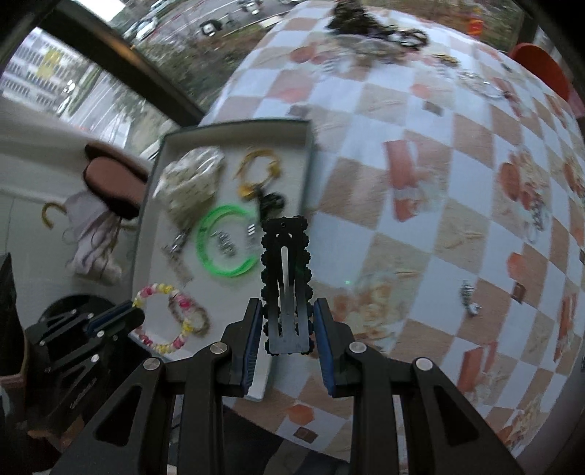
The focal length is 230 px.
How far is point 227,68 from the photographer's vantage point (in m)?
1.55

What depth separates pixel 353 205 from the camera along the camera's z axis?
217mm

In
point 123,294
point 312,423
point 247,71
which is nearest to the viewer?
point 312,423

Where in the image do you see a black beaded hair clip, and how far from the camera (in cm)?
[285, 262], 12.6 cm

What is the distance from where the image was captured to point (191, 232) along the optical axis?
0.849 feet

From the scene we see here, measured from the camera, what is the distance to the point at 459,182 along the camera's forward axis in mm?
185

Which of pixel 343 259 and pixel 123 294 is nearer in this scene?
pixel 343 259

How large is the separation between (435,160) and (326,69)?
0.20 metres

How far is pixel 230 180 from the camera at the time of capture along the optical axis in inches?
9.89

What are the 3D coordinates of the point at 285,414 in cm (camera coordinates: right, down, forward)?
(-0.1, 19.2, 20.9)

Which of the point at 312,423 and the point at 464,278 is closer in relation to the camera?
the point at 464,278

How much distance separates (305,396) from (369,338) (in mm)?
96

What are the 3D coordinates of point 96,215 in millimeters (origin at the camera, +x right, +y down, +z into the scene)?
(-524, -94, 450)

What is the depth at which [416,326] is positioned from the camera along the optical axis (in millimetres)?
186

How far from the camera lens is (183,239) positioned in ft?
0.84

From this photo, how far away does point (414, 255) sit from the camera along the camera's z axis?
19.5cm

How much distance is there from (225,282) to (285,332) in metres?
0.14

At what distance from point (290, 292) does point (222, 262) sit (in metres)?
0.14

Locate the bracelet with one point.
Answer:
[162,288]
